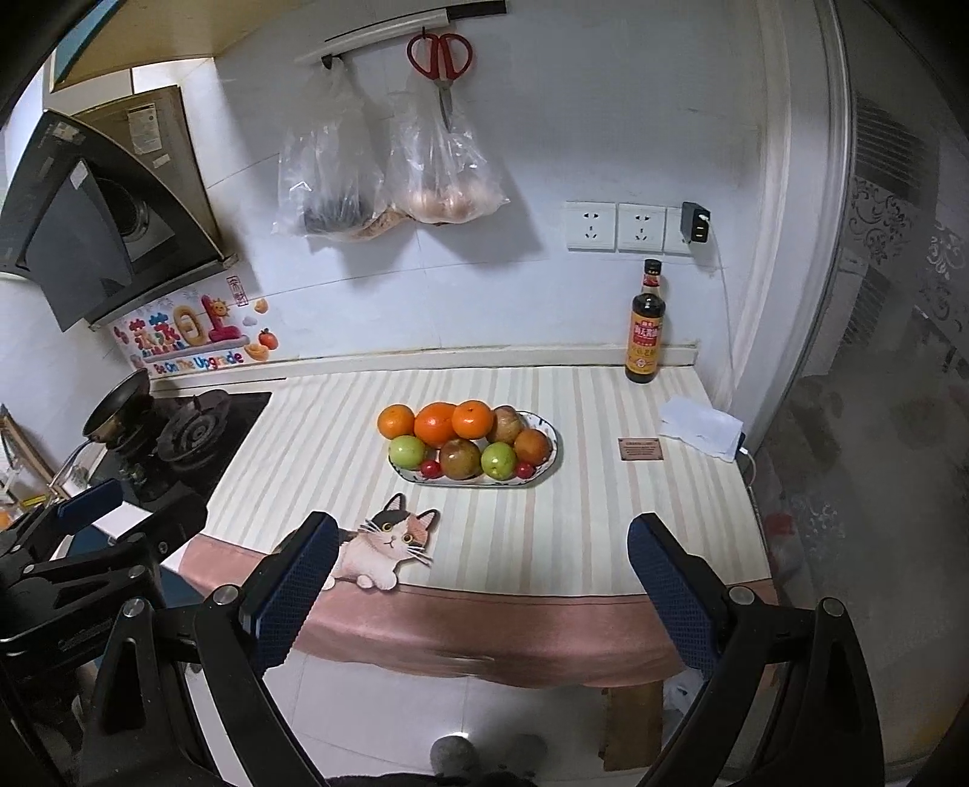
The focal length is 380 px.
The actual distance between the plate at pixel (x=543, y=424) and the sauce bottle at pixel (x=647, y=304) is close to 28.6 cm.
Side to side, the width of the orange at pixel (x=472, y=419) is about 6.3 cm.
